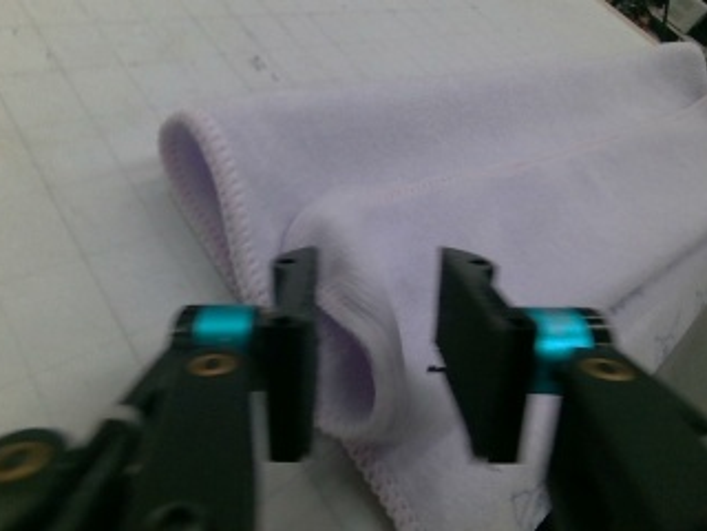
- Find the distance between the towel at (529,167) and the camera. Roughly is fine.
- The camera is 0.18 metres from the towel at (529,167).
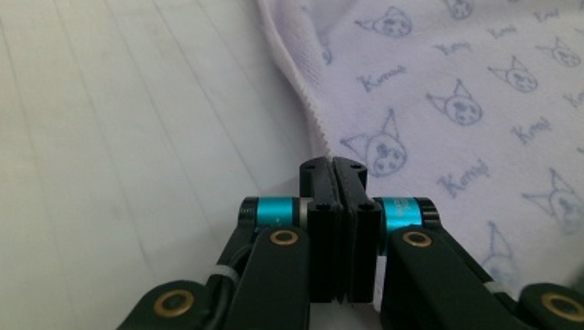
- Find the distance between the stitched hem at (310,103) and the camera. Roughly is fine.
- The camera is 0.12 metres from the stitched hem at (310,103).
